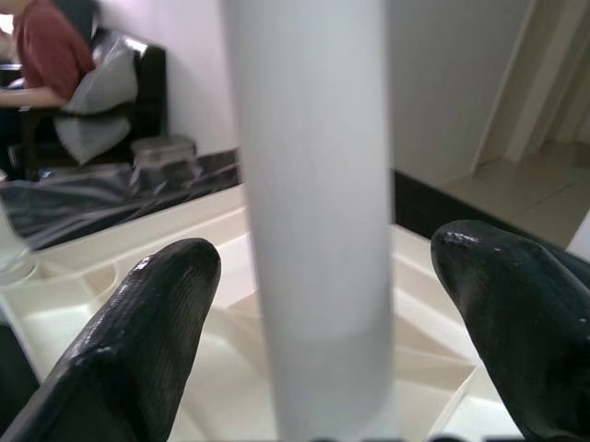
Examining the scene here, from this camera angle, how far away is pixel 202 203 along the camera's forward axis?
0.418m

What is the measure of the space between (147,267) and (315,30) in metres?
0.063

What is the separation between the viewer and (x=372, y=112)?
0.293 ft

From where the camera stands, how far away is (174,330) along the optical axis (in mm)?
69

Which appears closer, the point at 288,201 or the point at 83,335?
the point at 83,335

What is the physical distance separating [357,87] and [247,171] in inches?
1.34

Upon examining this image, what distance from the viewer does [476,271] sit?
0.262ft

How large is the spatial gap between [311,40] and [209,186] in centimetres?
44.4

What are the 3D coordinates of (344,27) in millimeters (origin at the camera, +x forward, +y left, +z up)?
(84, -11, 43)

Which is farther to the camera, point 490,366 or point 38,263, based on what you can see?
point 38,263

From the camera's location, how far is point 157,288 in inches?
2.79

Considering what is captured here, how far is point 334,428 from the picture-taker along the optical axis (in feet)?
0.334

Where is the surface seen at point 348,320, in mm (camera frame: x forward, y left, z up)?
(90, -13, -25)

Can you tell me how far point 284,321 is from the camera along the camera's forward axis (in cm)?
9.6

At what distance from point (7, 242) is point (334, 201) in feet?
1.042

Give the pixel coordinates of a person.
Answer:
(51, 56)

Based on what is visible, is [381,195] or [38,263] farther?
[38,263]

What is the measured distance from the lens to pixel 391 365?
9.9 centimetres
